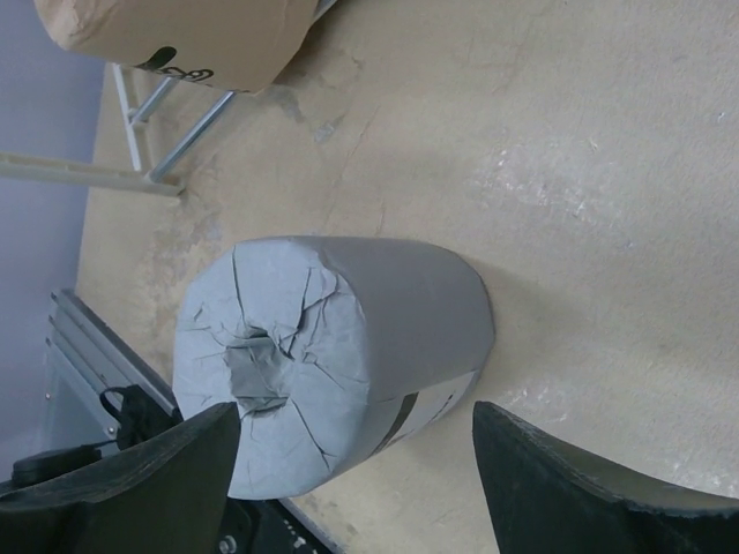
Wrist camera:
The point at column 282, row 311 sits 7.0 inches from the camera.
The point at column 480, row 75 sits 10.0 inches from the camera.
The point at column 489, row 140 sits 10.0 inches from the camera.
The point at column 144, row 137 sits 16.4 inches from the camera.
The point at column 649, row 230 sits 8.3 inches from the camera.
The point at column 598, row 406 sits 8.8 inches from the camera.
